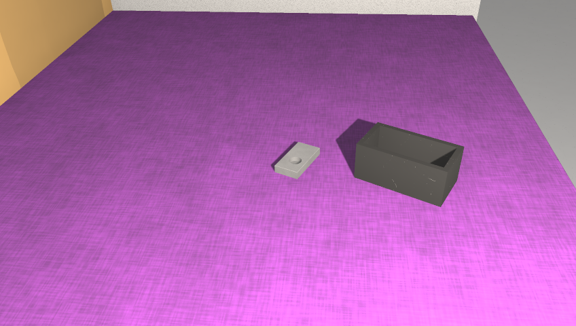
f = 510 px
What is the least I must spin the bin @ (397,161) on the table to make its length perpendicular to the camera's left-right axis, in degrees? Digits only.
56
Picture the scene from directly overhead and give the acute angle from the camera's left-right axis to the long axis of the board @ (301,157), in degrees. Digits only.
61
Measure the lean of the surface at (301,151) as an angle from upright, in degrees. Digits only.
90
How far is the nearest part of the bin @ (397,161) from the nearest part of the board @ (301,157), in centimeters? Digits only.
6
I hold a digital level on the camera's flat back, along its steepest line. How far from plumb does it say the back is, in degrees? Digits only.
35
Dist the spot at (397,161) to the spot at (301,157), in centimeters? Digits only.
13
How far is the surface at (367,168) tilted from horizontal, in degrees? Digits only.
90
